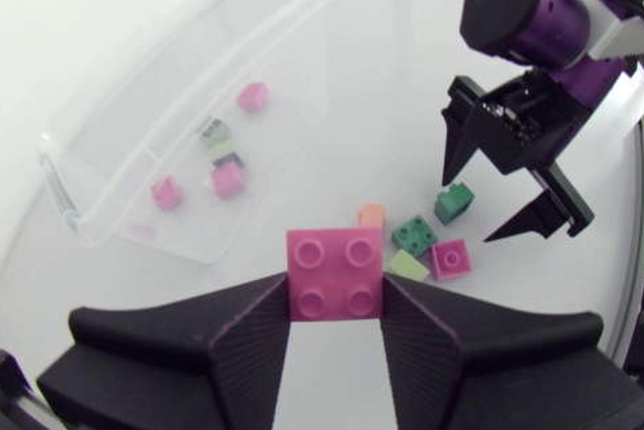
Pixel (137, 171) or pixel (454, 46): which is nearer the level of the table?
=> pixel (454, 46)
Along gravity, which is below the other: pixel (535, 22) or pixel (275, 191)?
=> pixel (275, 191)
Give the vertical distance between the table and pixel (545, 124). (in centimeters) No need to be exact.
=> 16
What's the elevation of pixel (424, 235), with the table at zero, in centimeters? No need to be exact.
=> 2
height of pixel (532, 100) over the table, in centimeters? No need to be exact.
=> 16
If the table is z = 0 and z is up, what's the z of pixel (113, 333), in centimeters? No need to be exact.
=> 24
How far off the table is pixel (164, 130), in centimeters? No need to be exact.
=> 17
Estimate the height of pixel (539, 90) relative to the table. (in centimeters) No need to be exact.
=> 16
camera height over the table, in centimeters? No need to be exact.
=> 28
